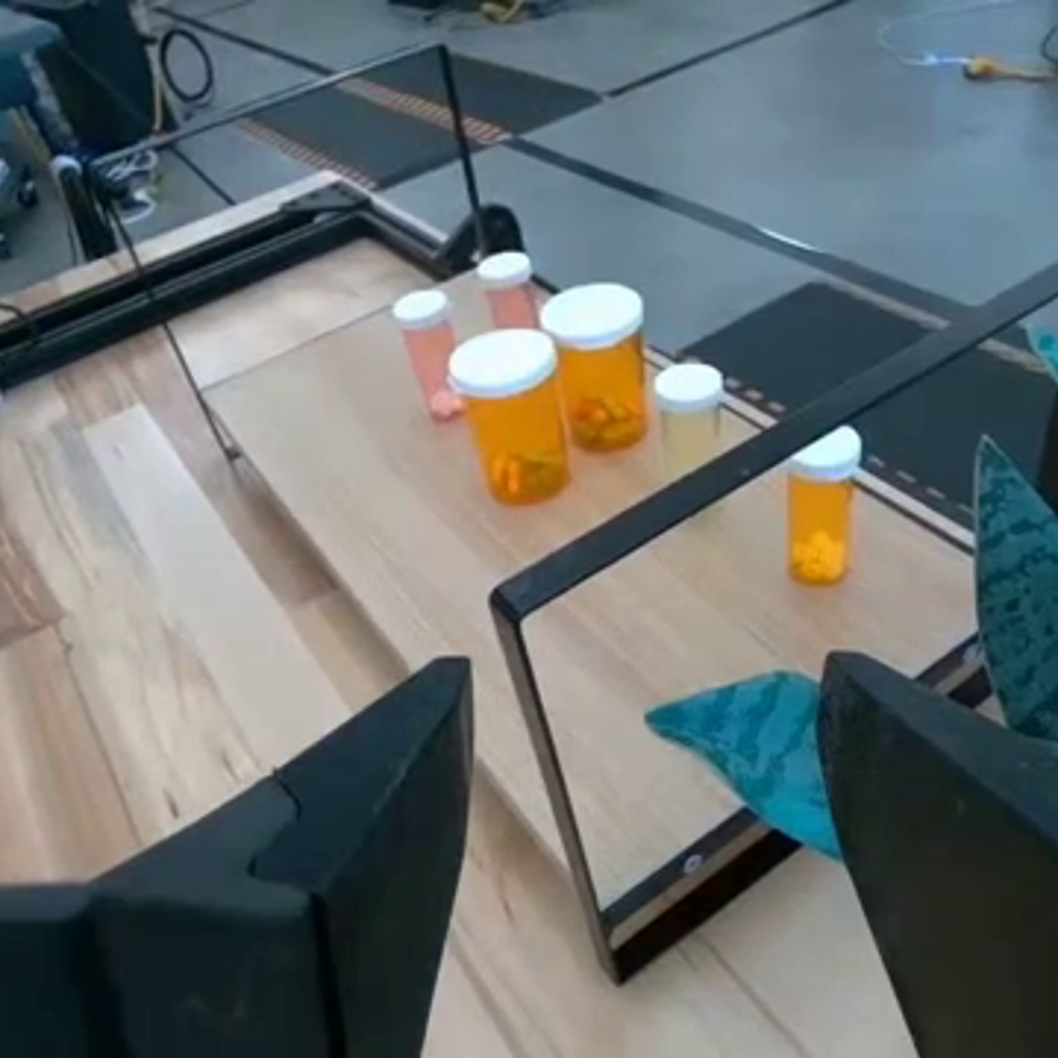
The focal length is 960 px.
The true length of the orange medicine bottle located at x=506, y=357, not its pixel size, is 7.6cm.
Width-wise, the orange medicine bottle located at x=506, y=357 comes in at 3.8cm.
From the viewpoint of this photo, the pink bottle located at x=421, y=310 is 45.1cm away.
